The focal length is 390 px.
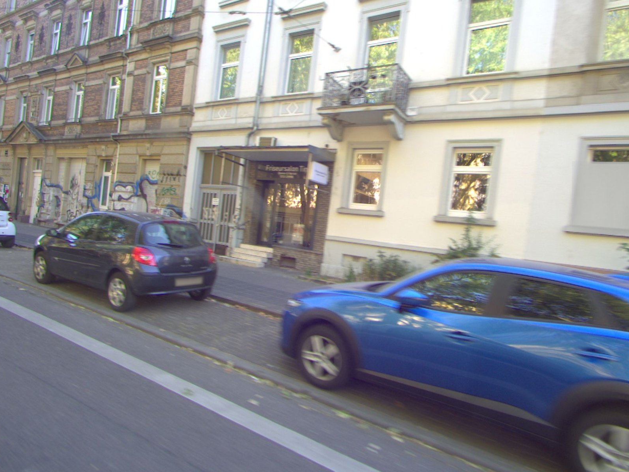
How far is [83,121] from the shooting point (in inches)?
783

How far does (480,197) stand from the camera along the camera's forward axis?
1429cm

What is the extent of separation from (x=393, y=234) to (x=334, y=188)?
232 cm

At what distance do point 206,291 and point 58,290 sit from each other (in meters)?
2.66

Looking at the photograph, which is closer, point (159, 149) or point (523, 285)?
point (523, 285)

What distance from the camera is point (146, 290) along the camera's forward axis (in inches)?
237

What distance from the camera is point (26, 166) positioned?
23.1m

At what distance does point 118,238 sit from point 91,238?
1.12 meters

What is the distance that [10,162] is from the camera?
24.5m

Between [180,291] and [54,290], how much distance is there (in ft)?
8.61

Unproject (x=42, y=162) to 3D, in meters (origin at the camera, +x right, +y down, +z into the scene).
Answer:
(-14.65, -3.79, 21.94)

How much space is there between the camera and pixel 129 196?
17102mm

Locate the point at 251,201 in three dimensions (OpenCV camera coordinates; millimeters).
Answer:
(-2135, -1121, 13332)

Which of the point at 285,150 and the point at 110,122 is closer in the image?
the point at 285,150

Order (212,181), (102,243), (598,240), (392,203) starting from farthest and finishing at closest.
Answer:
1. (212,181)
2. (392,203)
3. (598,240)
4. (102,243)

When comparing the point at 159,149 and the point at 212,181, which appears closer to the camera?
the point at 212,181

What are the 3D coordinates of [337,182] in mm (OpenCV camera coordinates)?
(701, -1512, 11504)

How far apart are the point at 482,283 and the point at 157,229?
5170mm

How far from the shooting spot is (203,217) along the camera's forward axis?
586 inches

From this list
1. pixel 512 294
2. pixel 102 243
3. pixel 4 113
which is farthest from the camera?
pixel 4 113

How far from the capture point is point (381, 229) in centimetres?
1067

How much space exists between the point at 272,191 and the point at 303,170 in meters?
2.67

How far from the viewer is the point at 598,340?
2.72 metres
